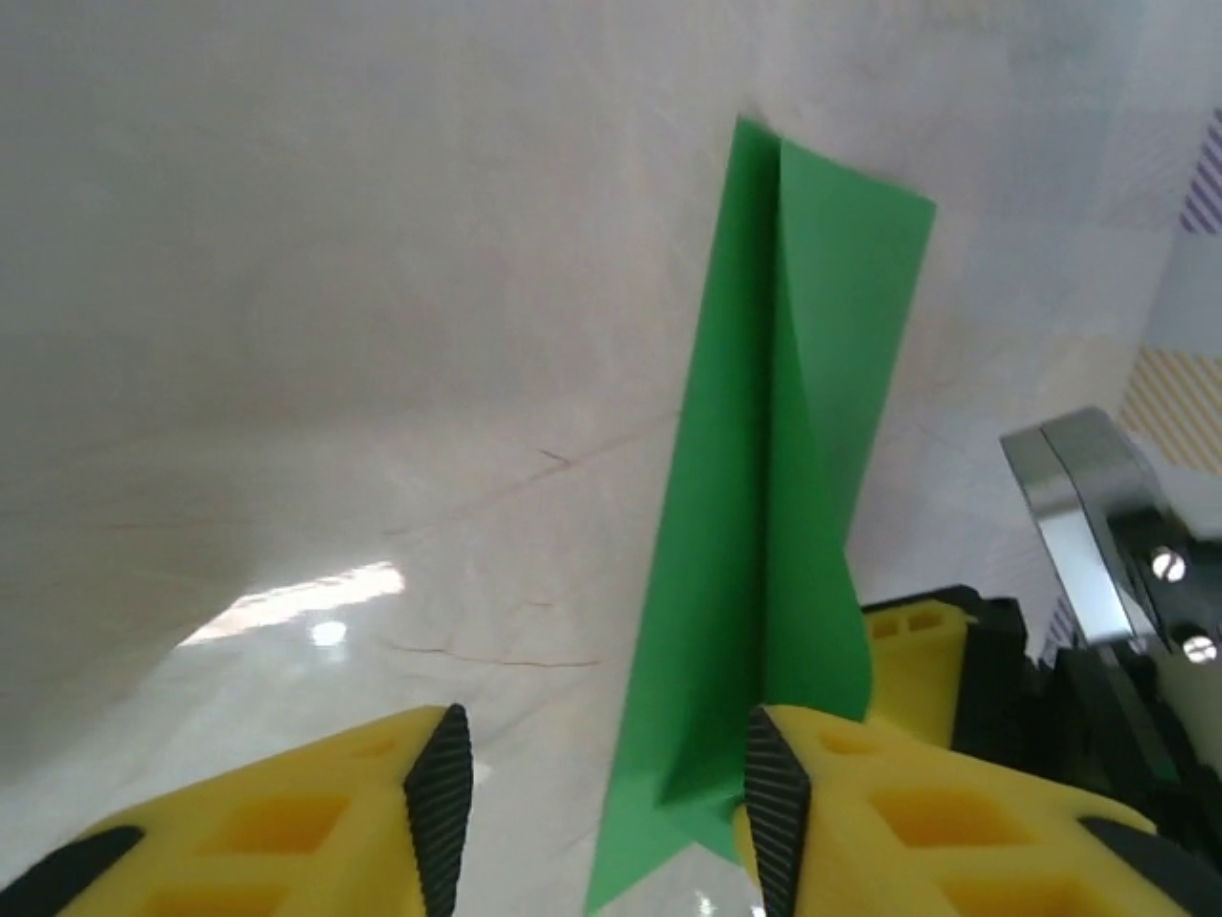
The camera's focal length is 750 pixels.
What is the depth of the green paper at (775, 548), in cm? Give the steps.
Actual size ~ 19.3 cm
Endpoints: (717, 851), (849, 170)
Apparent size = sqrt((849 - 717)**2 + (851 - 170)**2) = 694 px
Distance from the camera = focal length * actual size / apparent size = 750 * 19.3 / 694 = 20.9 cm
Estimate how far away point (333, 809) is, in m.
0.070
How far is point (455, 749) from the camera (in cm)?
8.6
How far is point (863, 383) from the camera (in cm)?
22.3
